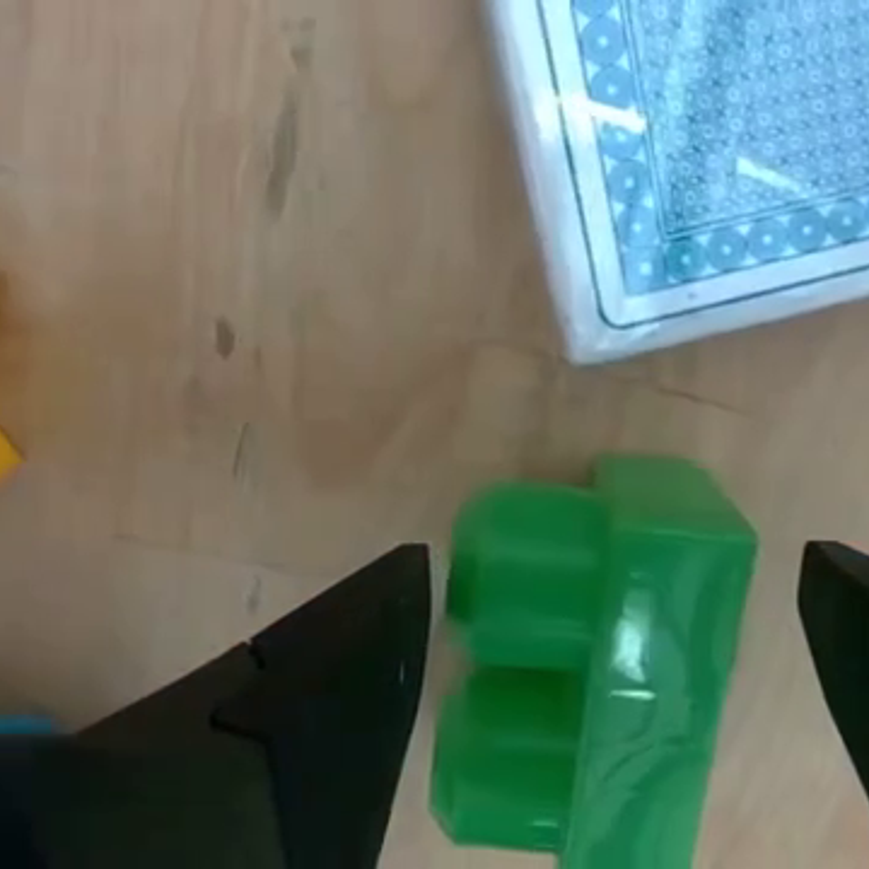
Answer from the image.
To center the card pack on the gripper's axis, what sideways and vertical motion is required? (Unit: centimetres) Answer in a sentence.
In the wrist camera view, aligning the jaws with the card pack takes a move of 3.0 centimetres right and 5.5 centimetres up.

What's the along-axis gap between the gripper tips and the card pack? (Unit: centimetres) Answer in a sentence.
The fingertips would come level with the card pack after a forward move of 1.3 centimetres.

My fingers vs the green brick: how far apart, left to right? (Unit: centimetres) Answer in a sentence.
To line the gripper up with the green brick, it needs to move 0.4 centimetres left.

